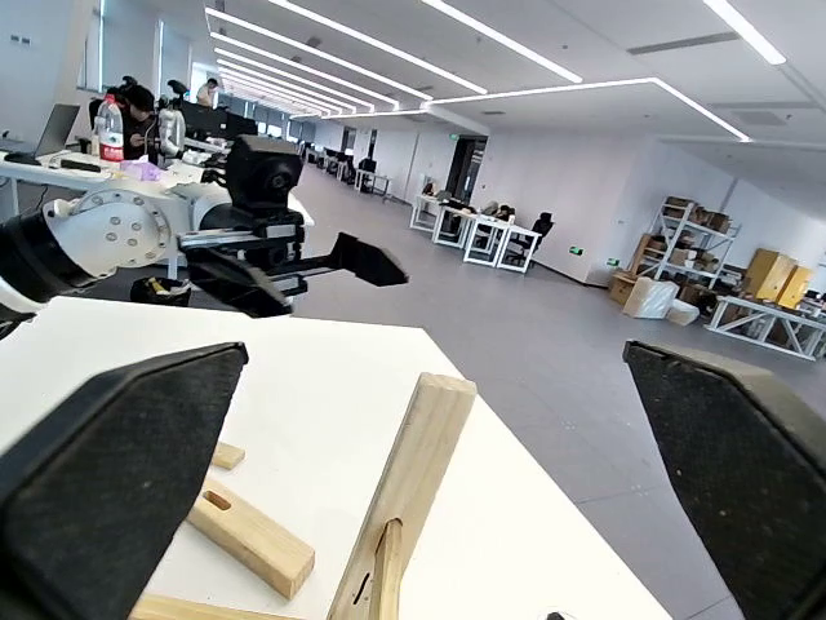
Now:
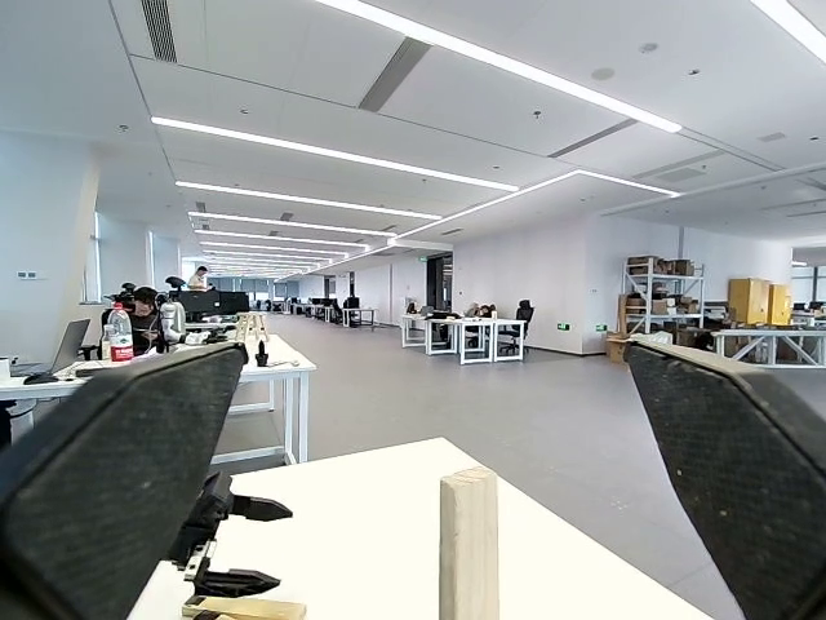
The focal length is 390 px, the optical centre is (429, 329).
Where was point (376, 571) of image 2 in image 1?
[324, 433]
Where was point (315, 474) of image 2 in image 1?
[288, 331]
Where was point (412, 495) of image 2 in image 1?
[377, 374]
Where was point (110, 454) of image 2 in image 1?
on the gripper
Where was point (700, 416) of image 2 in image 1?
on the gripper
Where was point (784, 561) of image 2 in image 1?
on the gripper
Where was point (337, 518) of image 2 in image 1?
[299, 377]
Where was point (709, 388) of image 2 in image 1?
on the gripper
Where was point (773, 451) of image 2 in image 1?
on the gripper
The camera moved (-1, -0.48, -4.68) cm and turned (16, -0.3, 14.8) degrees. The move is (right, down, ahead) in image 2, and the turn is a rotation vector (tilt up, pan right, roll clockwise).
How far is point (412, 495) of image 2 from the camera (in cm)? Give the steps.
In image 1: (377, 374)
Lens distortion: small
Without the rotation = (377, 374) rotated by (-16, 0.3, -14.8) degrees = (404, 503)
Disparity in x = 404 - 412 = -8 px, too small to triangulate
Depth by eye: about 70.1 cm
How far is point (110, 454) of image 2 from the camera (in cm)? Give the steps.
In image 1: it moves with the camera, so can't triangulate
Depth by eye: about 5.6 cm
